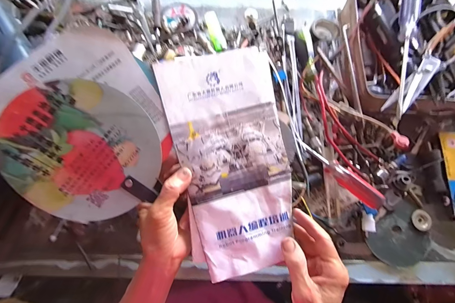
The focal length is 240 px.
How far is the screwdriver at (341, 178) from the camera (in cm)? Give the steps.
Edge pixels: (297, 138), (382, 205)
Physical size across the line of sight: about 16.4 cm
Apparent size = sqrt((382 - 297)^2 + (205 - 138)^2) = 108 px
Distance = focal length * physical size / apparent size = 240 * 16.4 / 108 = 36.4 cm
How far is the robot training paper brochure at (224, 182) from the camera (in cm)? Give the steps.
Edge pixels: (206, 55), (253, 272)
Physical size across the line of sight: about 27.3 cm
Apparent size = sqrt((253 - 206)^2 + (272 - 55)^2) = 222 px
Distance = focal length * physical size / apparent size = 240 * 27.3 / 222 = 29.5 cm
